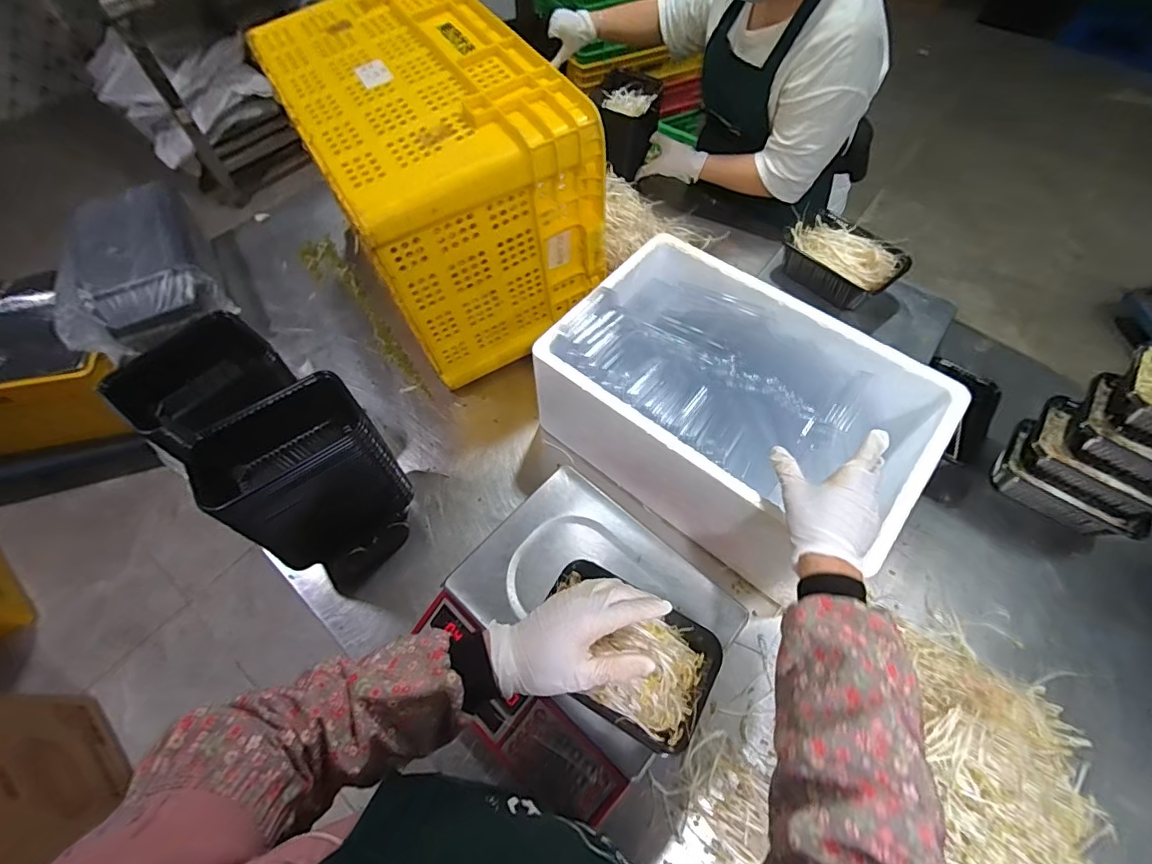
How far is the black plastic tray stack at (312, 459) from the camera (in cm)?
64.1
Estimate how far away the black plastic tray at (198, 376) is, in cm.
65.8
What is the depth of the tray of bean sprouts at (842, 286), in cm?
79.6
